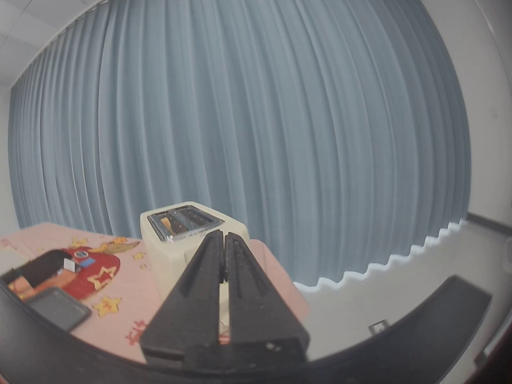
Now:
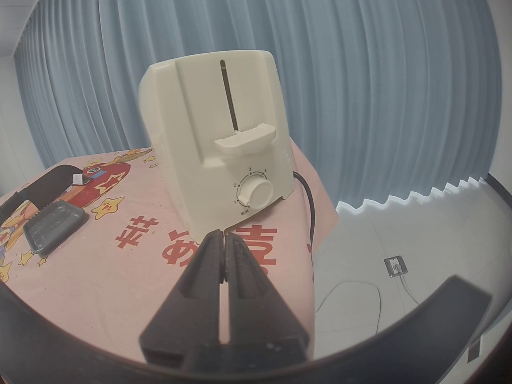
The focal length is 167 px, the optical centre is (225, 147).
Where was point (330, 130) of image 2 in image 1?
[305, 215]
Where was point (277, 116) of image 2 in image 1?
hidden
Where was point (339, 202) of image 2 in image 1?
[320, 279]
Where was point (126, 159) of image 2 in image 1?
[114, 249]
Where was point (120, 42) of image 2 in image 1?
[114, 118]
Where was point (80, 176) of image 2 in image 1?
[72, 263]
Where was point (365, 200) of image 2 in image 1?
[346, 273]
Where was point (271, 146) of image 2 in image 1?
hidden
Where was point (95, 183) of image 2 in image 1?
[87, 273]
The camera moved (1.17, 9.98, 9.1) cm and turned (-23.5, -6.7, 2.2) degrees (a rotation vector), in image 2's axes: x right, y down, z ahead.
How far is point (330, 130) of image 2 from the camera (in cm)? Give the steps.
In image 1: (305, 215)
Lens distortion: too large to triangulate
Depth ≈ 81.6 cm
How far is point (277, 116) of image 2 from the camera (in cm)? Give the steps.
In image 1: hidden, so can't triangulate
Depth ≈ 15.0 cm
